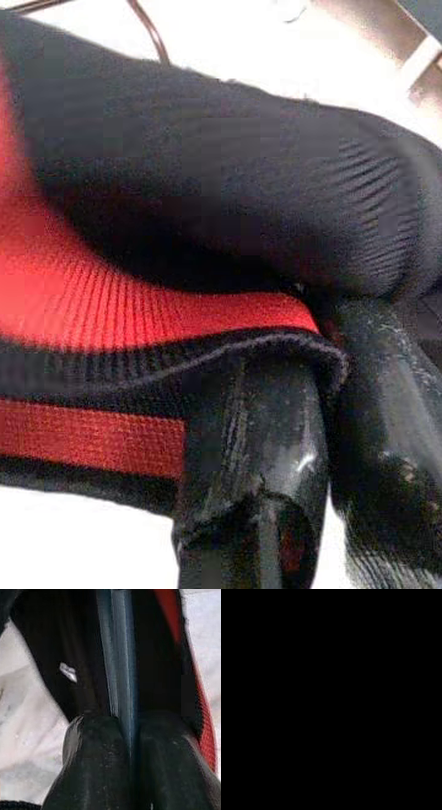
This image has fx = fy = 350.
For the point at (27,622) and the point at (116,590), whose distance to the camera is larger? Use a full sentence.
Of the pair the point at (27,622) and the point at (116,590), the one farther out is the point at (27,622).
camera to the point at (196,755) distance pls
Use a full sentence.
Seen from the camera, the point at (196,755) lies at a depth of 6.9 cm.
How far apart, point to point, are the point at (116,590) and the point at (123,646)? Use a full sentence.
The distance from the point at (116,590) to the point at (123,646) is 1.5 cm.
Say how far the point at (27,622) is from the point at (119,739). Use a full sentence.
Measured point to point, the point at (27,622) and the point at (119,739) are 11.1 cm apart.
Taking depth into account, what's the distance between the point at (85,791) and the point at (196,755)? Use a full sentence.
The straight-line distance between the point at (85,791) and the point at (196,755) is 2.3 cm.
Which is nearer to the camera, would you say: the point at (130,688) or the point at (85,791)? Use a full sentence.
Comparing the point at (130,688) and the point at (85,791), the smaller distance from the camera belongs to the point at (85,791).
does the point at (123,646) sit further than 13 cm away from the lens
Nope
